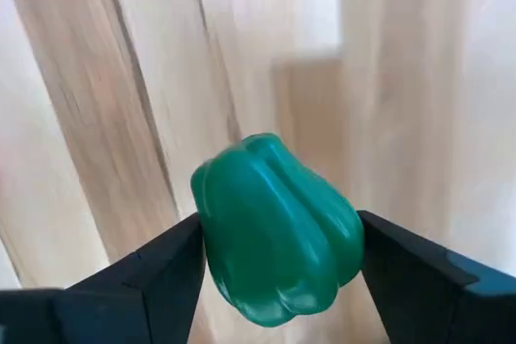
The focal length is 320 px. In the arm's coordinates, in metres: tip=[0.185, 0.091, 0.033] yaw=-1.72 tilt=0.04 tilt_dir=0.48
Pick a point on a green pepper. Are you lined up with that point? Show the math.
Green pepper: pixel (278, 241)
Spot straight below the gripper: (286, 224)
Error right in the picture: about -0.004 m
Error up in the picture: about 0.007 m (measured in the arm's xy plane; from this camera angle, the point appears below the landing spot)
Picture right, in the arm's axes = (cos(yaw), sin(yaw)) = (cos(-1.72), sin(-1.72)) = (-0.149, -0.989)
Picture up, in the arm's axes = (-sin(yaw), cos(yaw)) = (0.989, -0.149)
Move = error right * picture right + error up * picture up = -0.004 * (-0.149, -0.989) + 0.007 * (0.989, -0.149) = (0.008, 0.003) m
Target = tip + move = (0.185, 0.091) + (0.008, 0.003) = (0.193, 0.094) m
Length of the move = sqrt(0.008^2 + 0.003^2) = 0.009 m
Lined up (within 0.02 m)? 0.009 < 0.02, so yes
